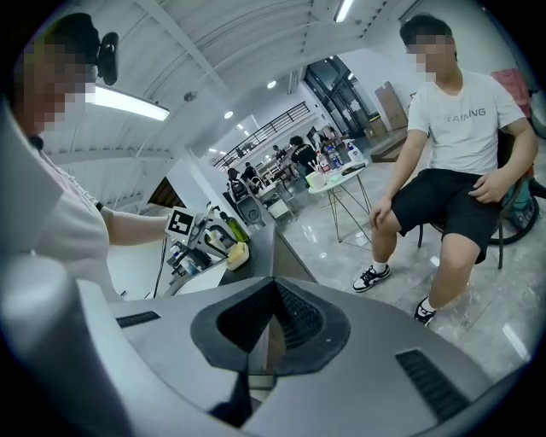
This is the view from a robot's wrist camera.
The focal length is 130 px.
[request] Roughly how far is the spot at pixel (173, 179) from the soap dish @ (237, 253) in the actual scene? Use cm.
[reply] 360.0 cm
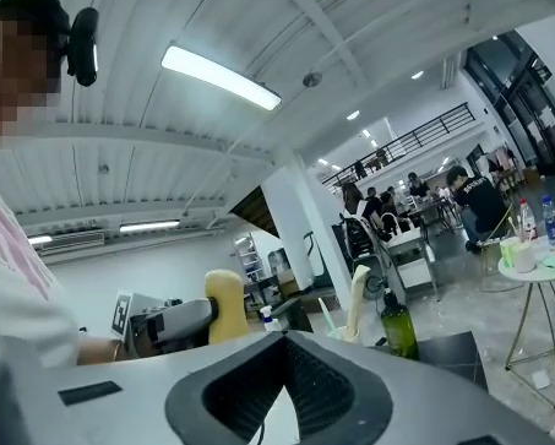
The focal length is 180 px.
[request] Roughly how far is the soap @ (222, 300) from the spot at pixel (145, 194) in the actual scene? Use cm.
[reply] 352.9 cm
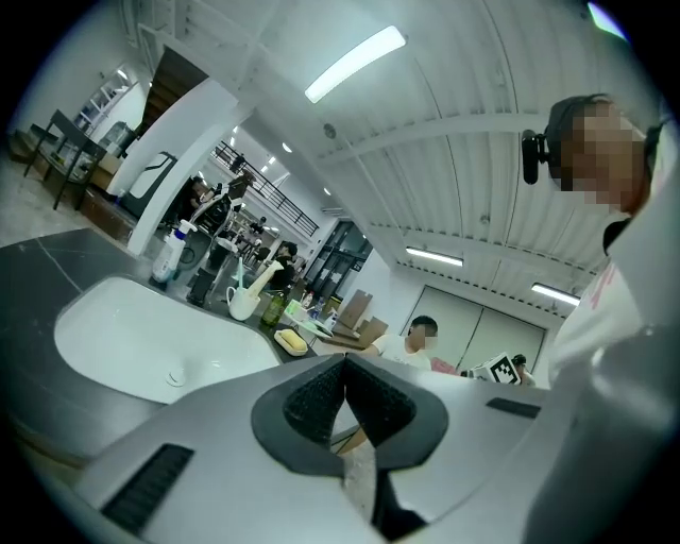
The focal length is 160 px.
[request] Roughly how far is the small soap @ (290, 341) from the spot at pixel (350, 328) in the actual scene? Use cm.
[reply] 460.6 cm
